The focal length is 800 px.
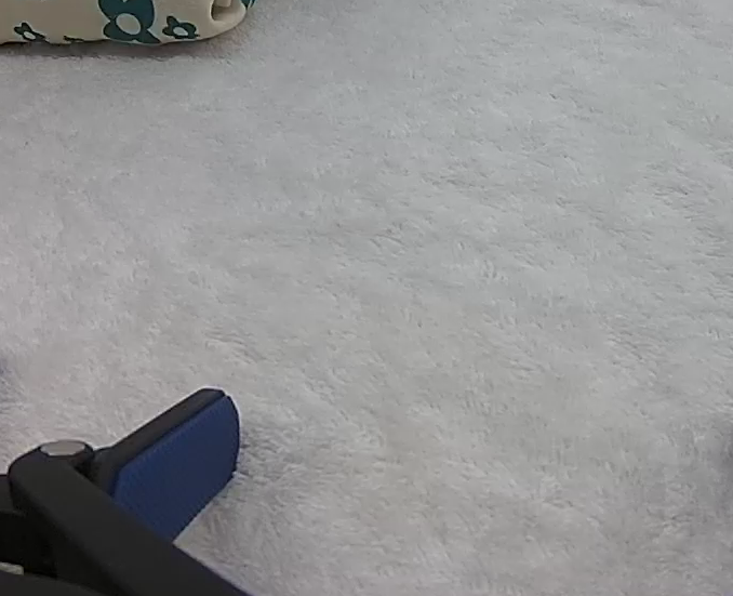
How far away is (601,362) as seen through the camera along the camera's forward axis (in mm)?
145

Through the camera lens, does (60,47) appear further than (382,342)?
Yes

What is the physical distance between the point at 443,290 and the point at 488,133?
0.227 feet

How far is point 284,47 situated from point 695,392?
0.176m

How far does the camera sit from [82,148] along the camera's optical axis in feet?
0.743

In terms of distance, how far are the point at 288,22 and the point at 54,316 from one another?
0.149m

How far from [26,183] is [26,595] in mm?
174

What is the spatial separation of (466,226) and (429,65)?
8.5 centimetres

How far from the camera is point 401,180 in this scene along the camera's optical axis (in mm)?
185

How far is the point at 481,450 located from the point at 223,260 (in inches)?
2.79

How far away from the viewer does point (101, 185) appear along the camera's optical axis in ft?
0.653

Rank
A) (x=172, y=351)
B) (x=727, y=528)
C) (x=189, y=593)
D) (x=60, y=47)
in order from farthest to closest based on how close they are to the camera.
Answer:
(x=60, y=47)
(x=172, y=351)
(x=727, y=528)
(x=189, y=593)

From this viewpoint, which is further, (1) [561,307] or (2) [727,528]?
(1) [561,307]

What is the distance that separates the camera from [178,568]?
73 millimetres

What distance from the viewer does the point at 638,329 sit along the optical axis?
15.3 cm

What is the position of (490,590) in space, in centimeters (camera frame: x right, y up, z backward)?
(1.7, -4.4, -11.3)

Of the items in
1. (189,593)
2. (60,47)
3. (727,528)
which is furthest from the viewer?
(60,47)

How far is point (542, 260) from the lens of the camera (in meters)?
0.167

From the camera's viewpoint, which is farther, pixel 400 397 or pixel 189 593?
pixel 400 397

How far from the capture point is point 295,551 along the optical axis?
0.397ft

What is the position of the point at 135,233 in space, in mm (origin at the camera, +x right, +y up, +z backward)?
(-53, 14, -180)

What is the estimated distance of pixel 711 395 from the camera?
0.139m

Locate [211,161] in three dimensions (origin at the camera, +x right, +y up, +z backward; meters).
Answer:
(-0.040, 0.034, -0.200)
